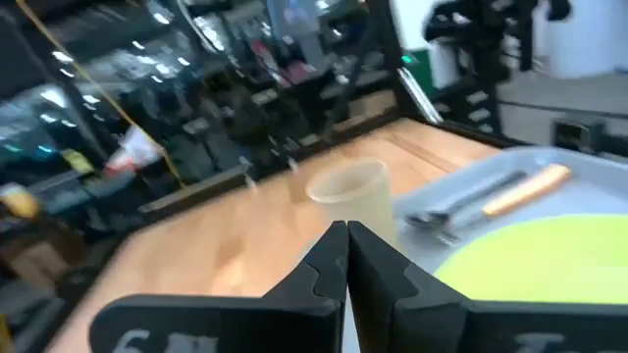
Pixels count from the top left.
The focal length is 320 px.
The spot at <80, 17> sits 9.2 feet from the camera.
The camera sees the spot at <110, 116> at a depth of 9.8 feet.
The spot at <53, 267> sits 8.8 feet from the camera.
